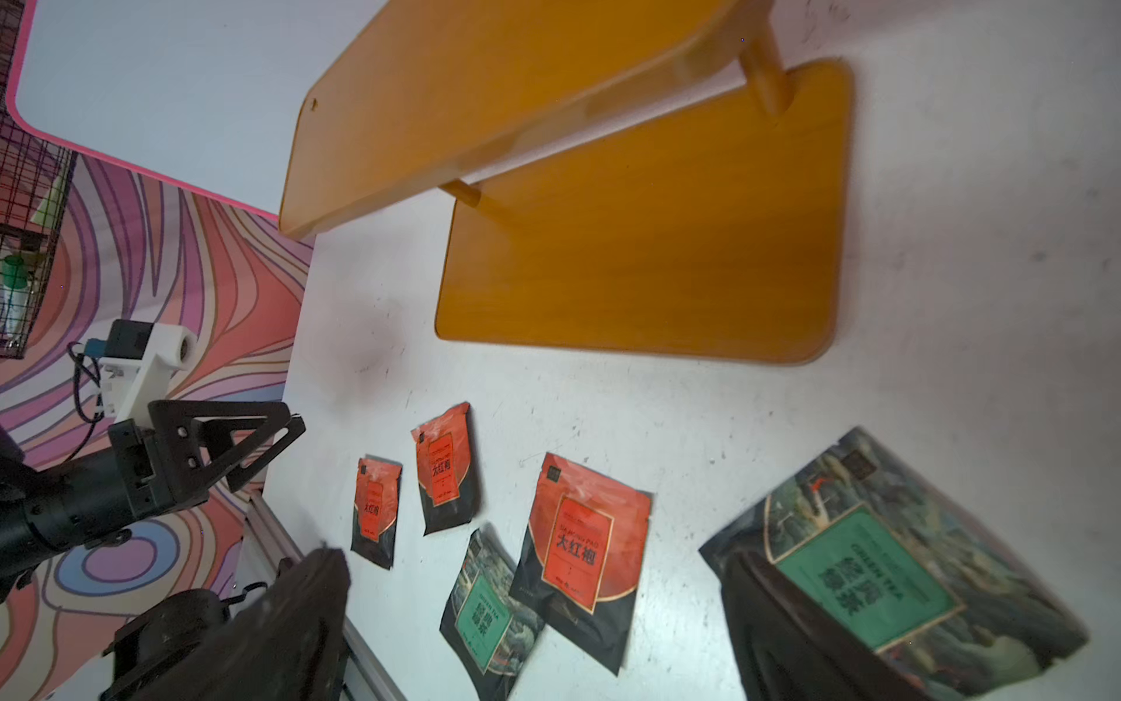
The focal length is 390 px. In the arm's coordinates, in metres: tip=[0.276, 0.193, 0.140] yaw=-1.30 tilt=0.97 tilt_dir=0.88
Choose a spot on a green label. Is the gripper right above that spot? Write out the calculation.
Green label: pixel (858, 573)
Where the gripper would land: (715, 523)
Gap right in the image ≈ 0.054 m
Gap up in the image ≈ -0.012 m
Image right, in the arm's axes = (cos(yaw), sin(yaw)) = (cos(-1.30), sin(-1.30)) = (0.267, -0.964)
Image up, in the arm's axes = (-sin(yaw), cos(yaw)) = (0.964, 0.267)
Move = gap right · image right + gap up · image up = 0.054 · (0.267, -0.964) + (-0.012) · (0.964, 0.267) = (0.003, -0.055) m
Target = tip + move = (0.276, 0.193) + (0.003, -0.055) = (0.279, 0.138) m
Distance to move = √(0.003² + (-0.055)²) = 0.055 m
Lined up (within 0.02 m)? 0.055 ≥ 0.02, so no
